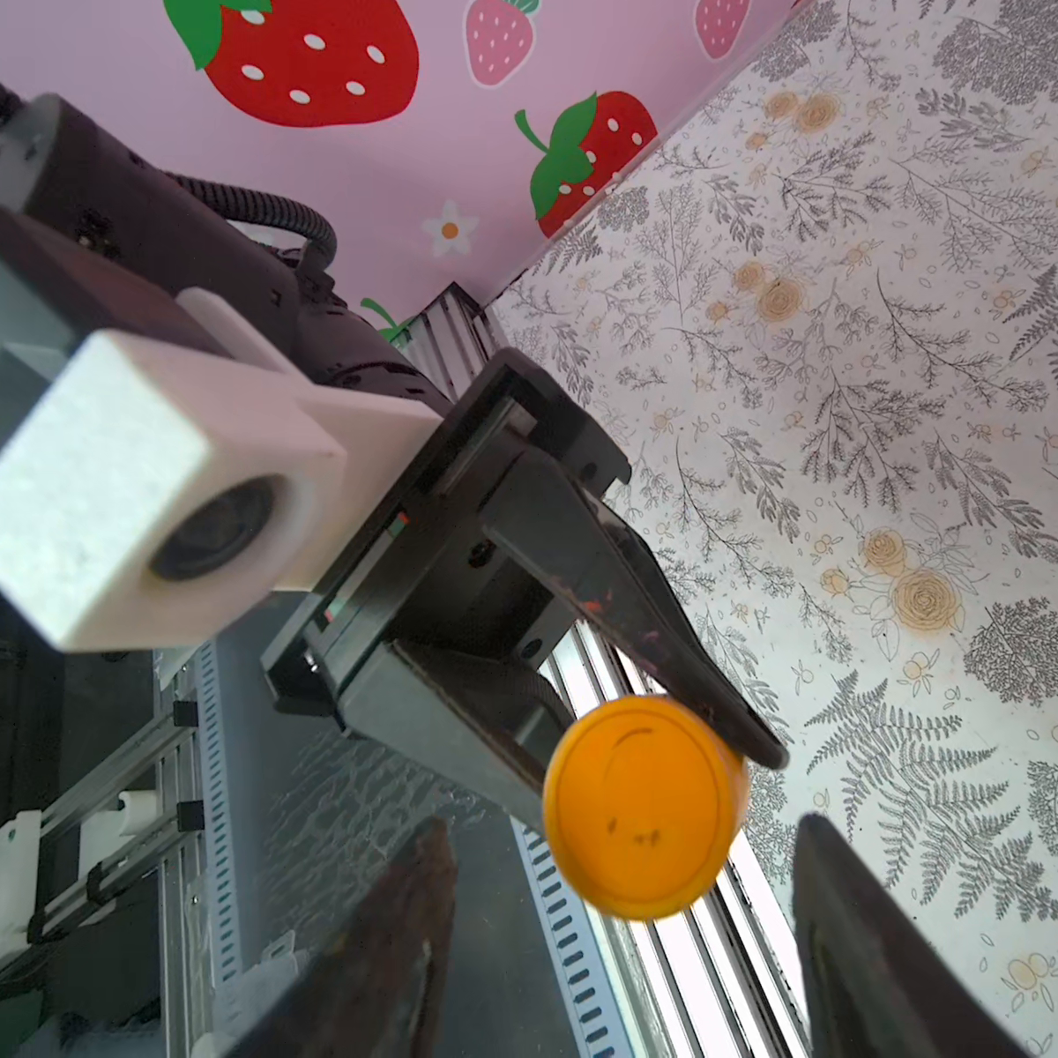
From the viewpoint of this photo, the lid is 10.0cm away.
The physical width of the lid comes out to 3.3cm.
